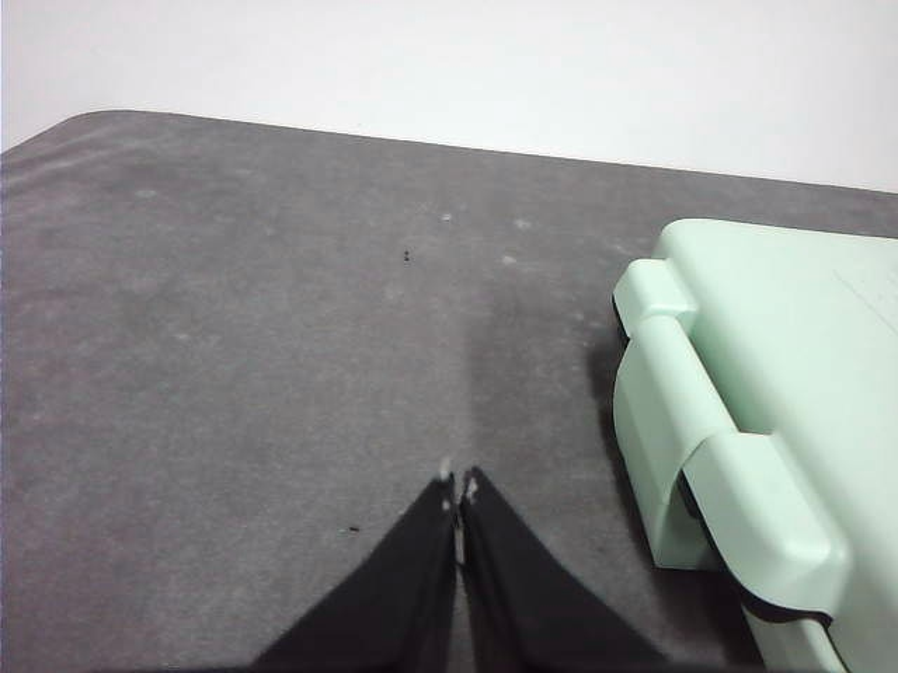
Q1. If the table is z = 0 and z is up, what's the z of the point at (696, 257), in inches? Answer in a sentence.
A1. The point at (696, 257) is 3.3 in above the table.

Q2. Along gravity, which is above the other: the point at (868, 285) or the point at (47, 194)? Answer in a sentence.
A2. Of the point at (868, 285) and the point at (47, 194), the point at (868, 285) is higher.

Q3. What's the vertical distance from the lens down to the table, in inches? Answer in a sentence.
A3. The lens's height over the table is 8.1 in.

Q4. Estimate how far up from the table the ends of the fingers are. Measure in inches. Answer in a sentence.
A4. To bring its tips level with the table, the hand must descend 4.5 in.

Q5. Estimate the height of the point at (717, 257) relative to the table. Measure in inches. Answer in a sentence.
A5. Relative to the table, the height of the point at (717, 257) is 3.4 in.

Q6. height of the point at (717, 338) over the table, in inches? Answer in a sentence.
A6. Measured up from the table, the point at (717, 338) is at 3.0 in.

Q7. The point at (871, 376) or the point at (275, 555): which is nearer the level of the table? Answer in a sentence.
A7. The one that's lower is the point at (275, 555).

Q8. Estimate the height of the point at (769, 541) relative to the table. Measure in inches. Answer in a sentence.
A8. The point at (769, 541) is 2.9 in above the table.

